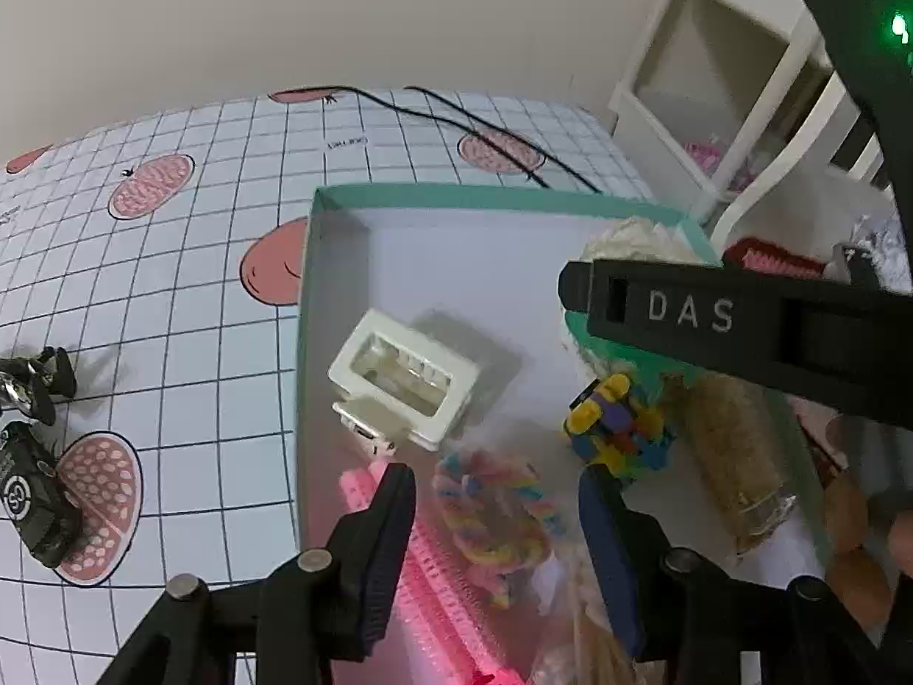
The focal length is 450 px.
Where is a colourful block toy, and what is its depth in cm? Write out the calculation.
Pixel: (612, 424)
Edge pixels: (584, 390), (647, 470)
Span in the image = sqrt((647 - 584)**2 + (470 - 390)**2) = 102 px
Actual span ~ 4.0 cm
Depth = focal length * actual span / span in the image = 450 * 4.0 / 102 = 17.6 cm
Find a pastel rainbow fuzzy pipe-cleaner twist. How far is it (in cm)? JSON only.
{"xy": [502, 521], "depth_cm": 14.1}
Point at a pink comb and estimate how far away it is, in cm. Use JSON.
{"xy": [436, 607], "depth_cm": 12.9}
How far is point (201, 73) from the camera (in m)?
0.308
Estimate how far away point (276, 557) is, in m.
0.144
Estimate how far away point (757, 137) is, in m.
0.292
